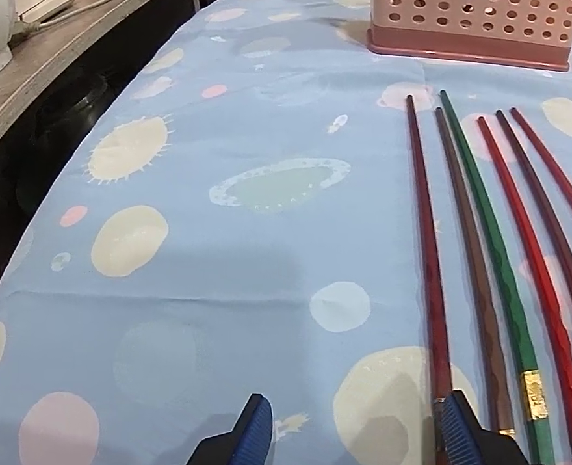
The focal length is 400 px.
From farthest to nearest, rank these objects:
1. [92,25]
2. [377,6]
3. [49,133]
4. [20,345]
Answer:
[49,133] → [92,25] → [377,6] → [20,345]

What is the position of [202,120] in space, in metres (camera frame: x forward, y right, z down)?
(0.272, -0.060, -0.079)

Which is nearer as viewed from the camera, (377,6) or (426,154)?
(426,154)

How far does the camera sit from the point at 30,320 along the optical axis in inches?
7.34

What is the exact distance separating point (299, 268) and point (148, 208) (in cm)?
10.1

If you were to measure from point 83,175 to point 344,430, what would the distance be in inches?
9.44

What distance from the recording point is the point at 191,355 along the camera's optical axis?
0.159 metres

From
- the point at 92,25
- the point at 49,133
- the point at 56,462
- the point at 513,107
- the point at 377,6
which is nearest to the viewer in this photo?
the point at 56,462

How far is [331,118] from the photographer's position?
9.84 inches

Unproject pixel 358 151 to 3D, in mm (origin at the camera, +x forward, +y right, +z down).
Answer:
(224, 40, -47)

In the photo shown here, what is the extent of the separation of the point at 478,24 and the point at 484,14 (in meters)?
0.011

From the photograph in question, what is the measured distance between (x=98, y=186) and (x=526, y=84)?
0.322 meters

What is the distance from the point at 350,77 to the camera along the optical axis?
0.929 feet

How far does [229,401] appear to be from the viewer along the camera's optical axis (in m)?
0.144

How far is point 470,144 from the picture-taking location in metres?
0.218

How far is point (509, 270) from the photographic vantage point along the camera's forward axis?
0.518ft

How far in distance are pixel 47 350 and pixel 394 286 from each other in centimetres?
17.5

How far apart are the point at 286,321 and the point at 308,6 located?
15.58 inches

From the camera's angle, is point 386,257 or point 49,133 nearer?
point 386,257

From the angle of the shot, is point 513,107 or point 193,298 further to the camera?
point 513,107

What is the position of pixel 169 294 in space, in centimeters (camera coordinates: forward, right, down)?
(18.1, -5.5, 2.7)

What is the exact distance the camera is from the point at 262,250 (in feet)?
0.618

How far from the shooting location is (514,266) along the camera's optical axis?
161 millimetres
